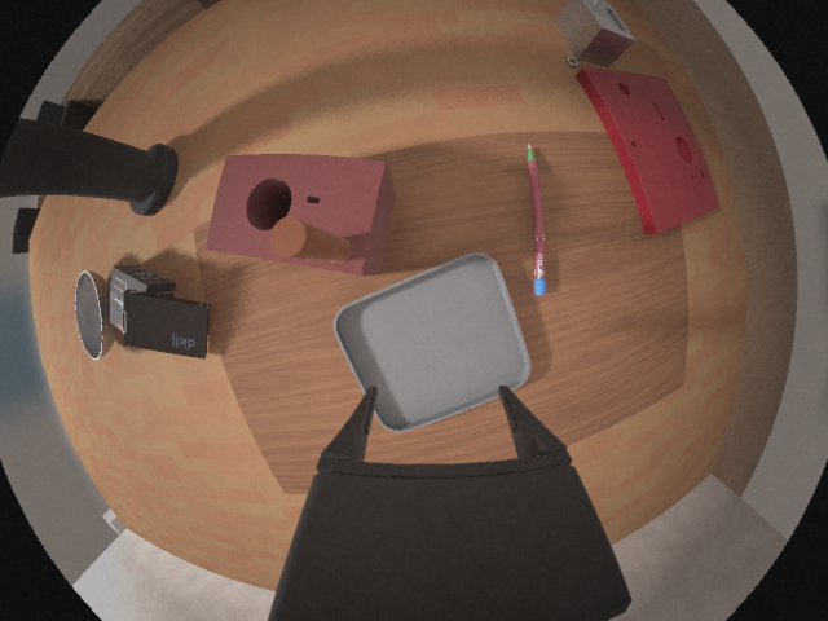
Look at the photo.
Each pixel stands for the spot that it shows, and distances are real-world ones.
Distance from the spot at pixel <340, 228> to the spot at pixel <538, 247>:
155 mm
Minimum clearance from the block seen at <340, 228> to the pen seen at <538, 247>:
113 mm
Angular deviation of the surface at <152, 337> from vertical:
55 deg
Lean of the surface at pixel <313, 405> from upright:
90 deg
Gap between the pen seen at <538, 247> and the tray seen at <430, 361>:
25 mm
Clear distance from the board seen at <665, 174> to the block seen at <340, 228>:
235 mm
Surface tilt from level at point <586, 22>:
90 deg
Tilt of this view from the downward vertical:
8 deg
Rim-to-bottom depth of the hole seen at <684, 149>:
8 mm
